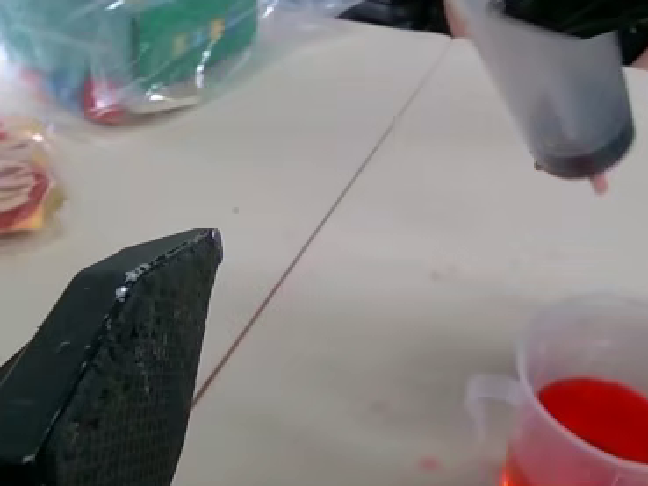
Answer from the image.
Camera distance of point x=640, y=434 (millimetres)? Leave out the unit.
256

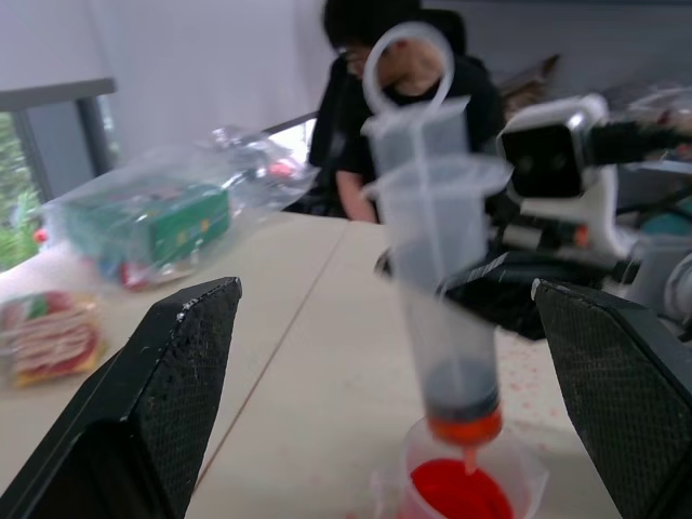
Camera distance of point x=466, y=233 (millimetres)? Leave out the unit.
160

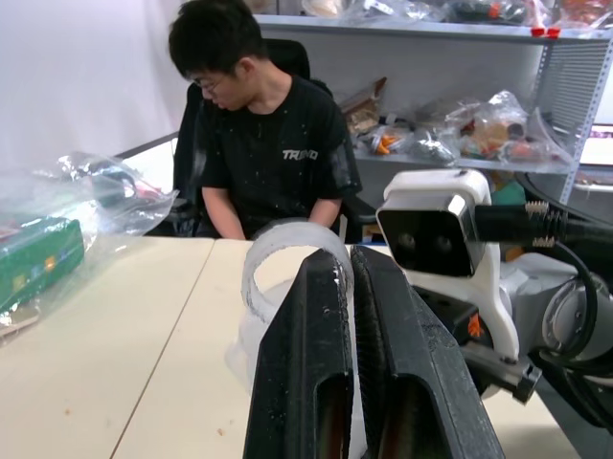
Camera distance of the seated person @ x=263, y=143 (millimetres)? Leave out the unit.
987

